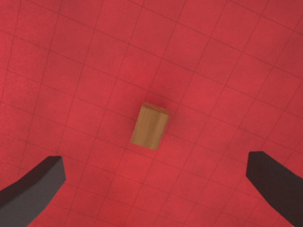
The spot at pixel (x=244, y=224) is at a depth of 26.3 cm.
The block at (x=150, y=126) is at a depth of 19.6 cm.
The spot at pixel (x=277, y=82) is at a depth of 21.1 cm.
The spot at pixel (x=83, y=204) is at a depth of 25.5 cm.
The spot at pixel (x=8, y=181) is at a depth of 24.6 cm.
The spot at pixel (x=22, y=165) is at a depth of 24.0 cm.
